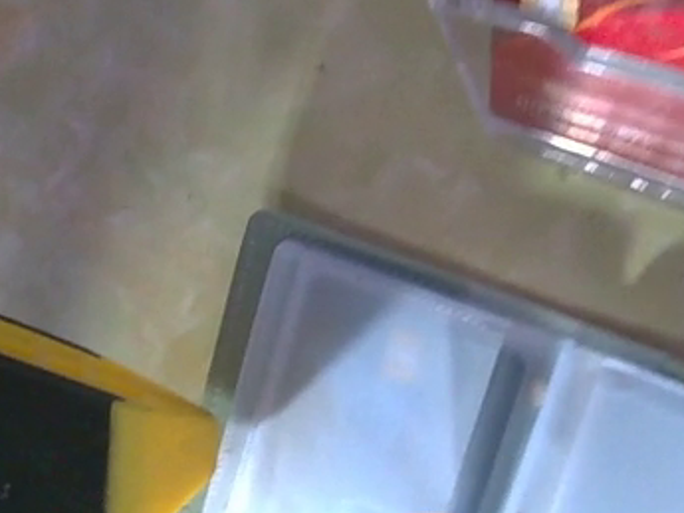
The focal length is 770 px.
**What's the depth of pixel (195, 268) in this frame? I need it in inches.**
8.4 inches or so.

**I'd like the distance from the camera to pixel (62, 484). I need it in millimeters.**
149 millimeters from the camera.

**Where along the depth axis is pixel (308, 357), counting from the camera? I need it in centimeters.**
Roughly 18.1 centimeters from the viewpoint.

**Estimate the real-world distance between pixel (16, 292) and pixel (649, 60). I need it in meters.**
Estimated: 0.205 meters.

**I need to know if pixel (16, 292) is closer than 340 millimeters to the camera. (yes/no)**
Yes

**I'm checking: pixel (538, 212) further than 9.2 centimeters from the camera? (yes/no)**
Yes

